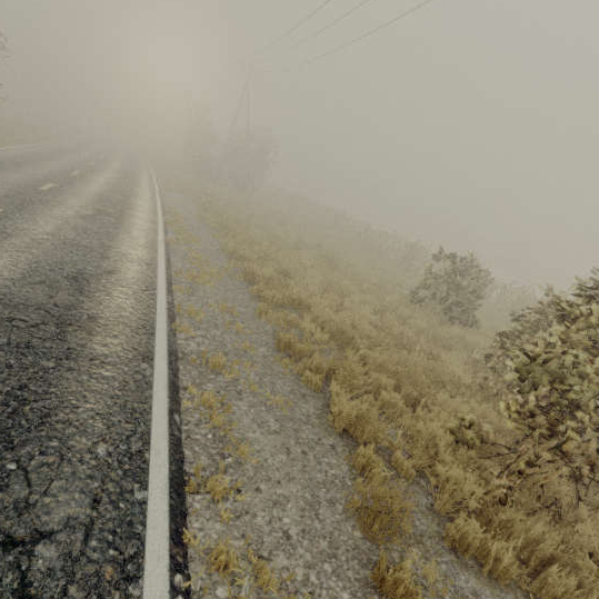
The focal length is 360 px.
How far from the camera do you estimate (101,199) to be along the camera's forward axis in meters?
12.2

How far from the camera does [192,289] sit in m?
7.76

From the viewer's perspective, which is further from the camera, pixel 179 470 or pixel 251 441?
pixel 251 441

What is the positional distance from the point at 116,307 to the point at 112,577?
4.03m

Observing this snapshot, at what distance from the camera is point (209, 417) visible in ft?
13.7

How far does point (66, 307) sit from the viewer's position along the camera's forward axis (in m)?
4.98

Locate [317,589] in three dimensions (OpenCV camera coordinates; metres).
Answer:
(0.13, 2.27, 2.83)

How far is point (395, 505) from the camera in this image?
3.25 meters

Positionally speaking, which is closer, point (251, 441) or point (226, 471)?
point (226, 471)

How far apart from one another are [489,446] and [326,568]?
317 cm

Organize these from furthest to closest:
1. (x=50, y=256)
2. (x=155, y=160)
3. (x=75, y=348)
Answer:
(x=155, y=160), (x=50, y=256), (x=75, y=348)

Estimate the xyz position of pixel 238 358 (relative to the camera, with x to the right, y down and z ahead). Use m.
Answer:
(-1.00, 0.95, 5.69)

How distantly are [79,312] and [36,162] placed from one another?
14584 millimetres

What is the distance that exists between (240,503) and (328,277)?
31.0 ft

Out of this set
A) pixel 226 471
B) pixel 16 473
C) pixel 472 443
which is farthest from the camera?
pixel 472 443

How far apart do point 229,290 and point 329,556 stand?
6200 mm

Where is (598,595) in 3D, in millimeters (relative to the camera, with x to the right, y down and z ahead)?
(2880, 2859, 3647)

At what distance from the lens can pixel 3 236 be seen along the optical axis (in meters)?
6.50

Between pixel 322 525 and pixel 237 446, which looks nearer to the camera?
pixel 322 525

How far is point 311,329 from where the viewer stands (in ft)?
20.7

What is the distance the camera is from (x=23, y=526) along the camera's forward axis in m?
2.32

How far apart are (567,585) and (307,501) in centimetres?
249
